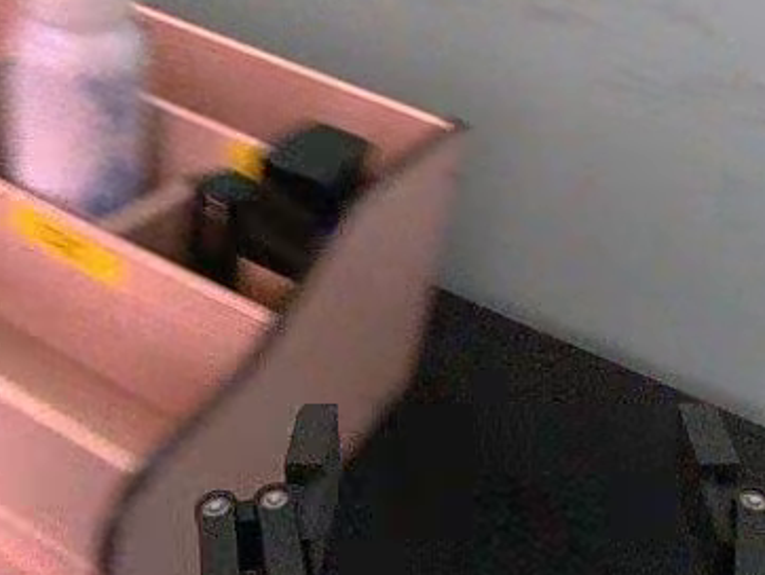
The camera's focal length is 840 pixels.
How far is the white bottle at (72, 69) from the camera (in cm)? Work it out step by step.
Actual size ≈ 4.4 cm
Edge pixels: (9, 69), (144, 69)
Size in pixels = 144 - 9 = 135 px
Distance from the camera = focal length × actual size / size in pixels = 840 × 4.4 / 135 = 27.4 cm
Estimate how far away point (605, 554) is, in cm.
33.2
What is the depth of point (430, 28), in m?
0.443
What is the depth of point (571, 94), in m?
0.425
